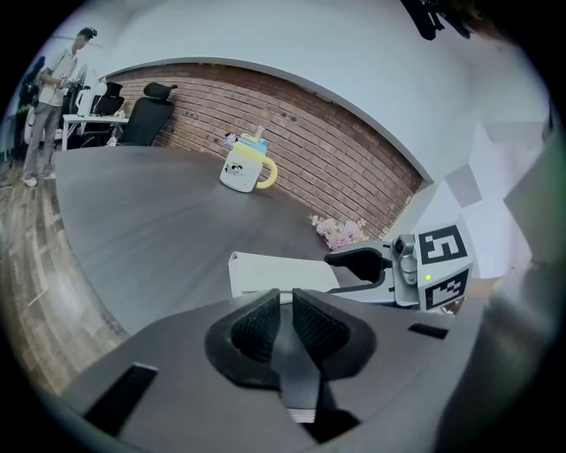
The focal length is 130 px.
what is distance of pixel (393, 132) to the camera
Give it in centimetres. I'd estimate 58 cm.
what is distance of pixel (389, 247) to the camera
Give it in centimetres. I'd estimate 18 cm.
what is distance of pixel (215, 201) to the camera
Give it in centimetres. I'd estimate 28 cm.
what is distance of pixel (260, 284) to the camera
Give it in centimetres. I'd estimate 13 cm.
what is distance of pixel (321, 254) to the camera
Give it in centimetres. I'd estimate 33 cm.
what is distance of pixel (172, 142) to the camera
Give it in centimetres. I'd estimate 84 cm.
